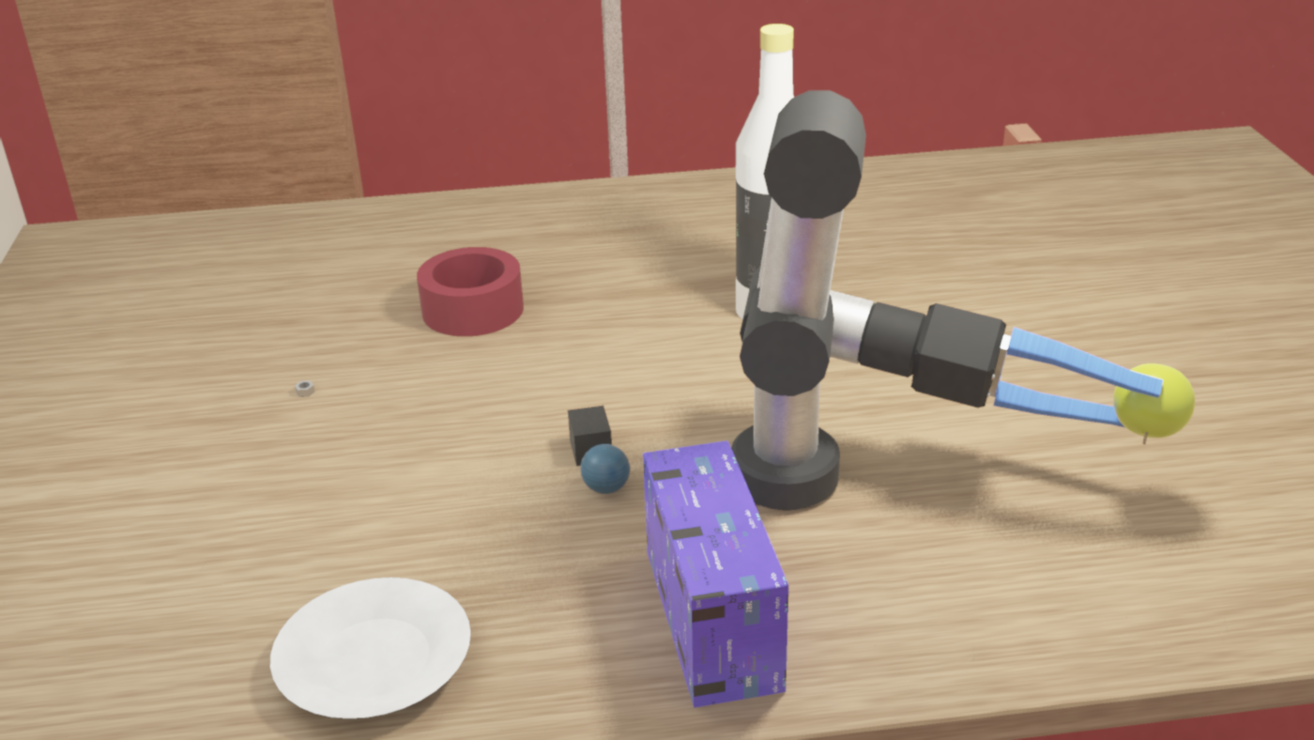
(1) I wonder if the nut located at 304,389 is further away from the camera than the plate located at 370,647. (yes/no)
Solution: yes
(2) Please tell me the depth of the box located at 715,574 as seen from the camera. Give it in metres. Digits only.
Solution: 0.938
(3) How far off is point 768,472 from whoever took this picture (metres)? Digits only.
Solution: 1.144
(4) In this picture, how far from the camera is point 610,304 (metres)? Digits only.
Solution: 1.459
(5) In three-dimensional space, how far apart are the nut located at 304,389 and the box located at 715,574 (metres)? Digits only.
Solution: 0.554
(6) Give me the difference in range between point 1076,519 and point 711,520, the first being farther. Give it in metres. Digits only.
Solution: 0.148
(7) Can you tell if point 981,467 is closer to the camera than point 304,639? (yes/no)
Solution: no
